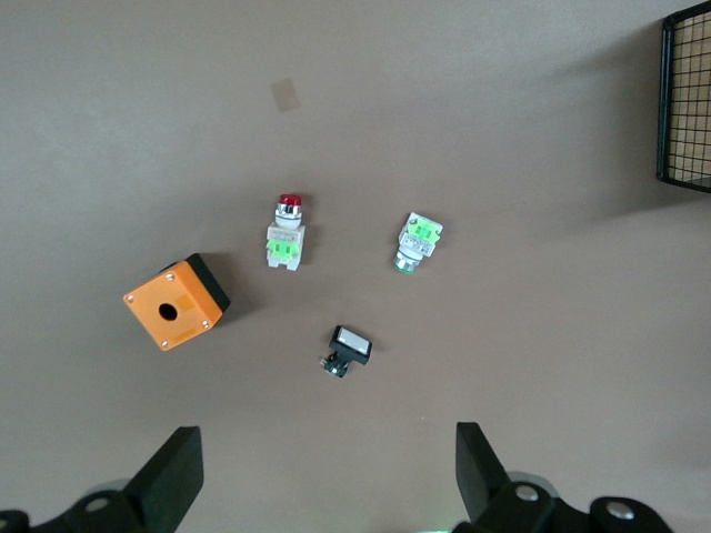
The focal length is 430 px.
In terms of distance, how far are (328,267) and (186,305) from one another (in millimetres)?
163

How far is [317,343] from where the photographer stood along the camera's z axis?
1.791 feet

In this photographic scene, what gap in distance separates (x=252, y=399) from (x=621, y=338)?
477 mm

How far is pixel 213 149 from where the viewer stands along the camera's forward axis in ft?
1.539

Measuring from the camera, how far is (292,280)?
1.698 ft

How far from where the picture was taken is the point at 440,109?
0.444 m

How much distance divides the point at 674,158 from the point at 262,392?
0.553m

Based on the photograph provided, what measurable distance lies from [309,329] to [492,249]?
0.241 m

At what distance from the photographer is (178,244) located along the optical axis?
1.671 feet

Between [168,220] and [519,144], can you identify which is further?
[168,220]

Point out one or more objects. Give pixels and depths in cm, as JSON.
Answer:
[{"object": "orange box", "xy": [174, 302], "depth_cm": 46.7}]

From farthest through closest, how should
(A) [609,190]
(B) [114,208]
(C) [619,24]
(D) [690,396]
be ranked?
(D) [690,396] > (B) [114,208] > (A) [609,190] > (C) [619,24]

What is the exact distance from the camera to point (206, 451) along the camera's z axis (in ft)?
2.023

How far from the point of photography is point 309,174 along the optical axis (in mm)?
474

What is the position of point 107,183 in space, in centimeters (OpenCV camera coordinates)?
(-28.7, -10.0, 48.8)

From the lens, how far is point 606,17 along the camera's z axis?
1.339 feet

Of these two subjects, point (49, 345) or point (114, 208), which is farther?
point (49, 345)

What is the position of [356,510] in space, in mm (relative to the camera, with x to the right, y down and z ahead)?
(-4, 359, 643)
